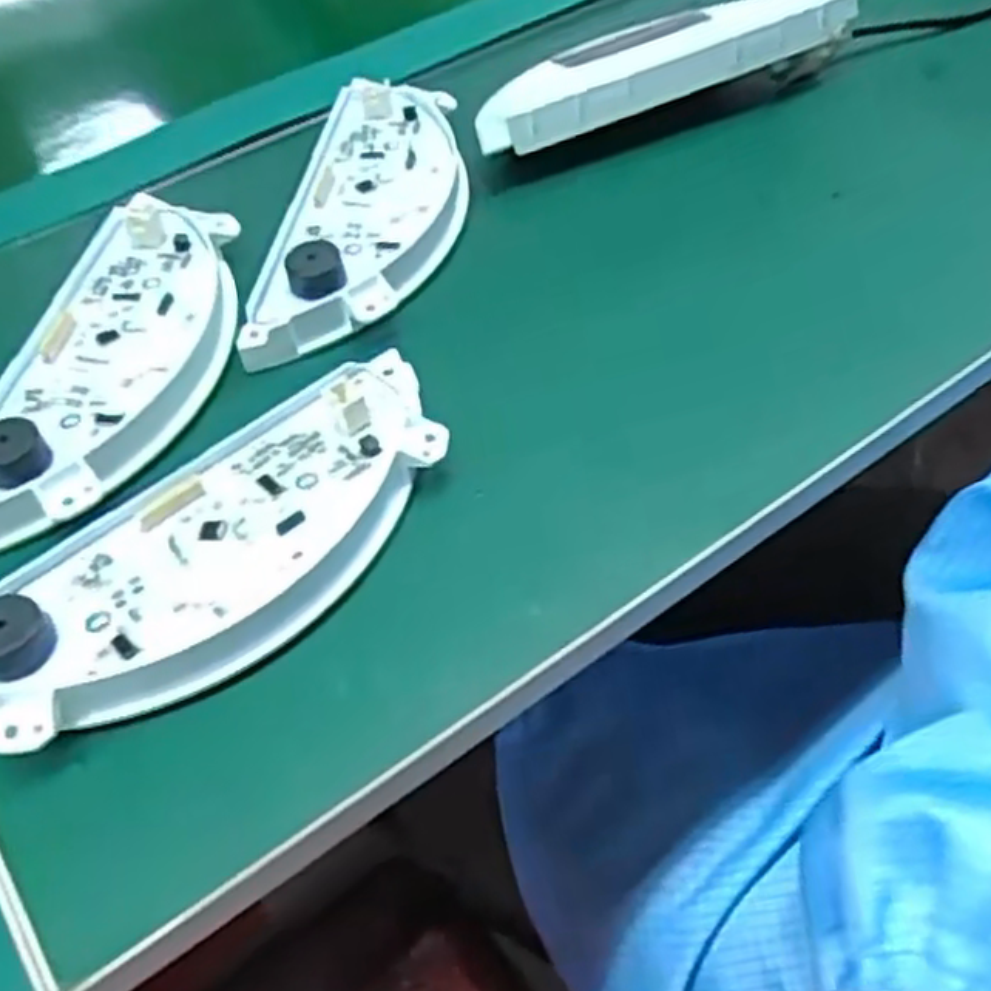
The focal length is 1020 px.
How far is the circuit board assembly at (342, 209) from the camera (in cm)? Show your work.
Edge pixels: (386, 82), (259, 372)
Real size: about 12.6 cm
Size in the image = sqrt((386 - 259)^2 + (372 - 82)^2) = 317 px
Depth = focal length * real size / size in the image = 1020 * 12.6 / 317 = 40.5 cm
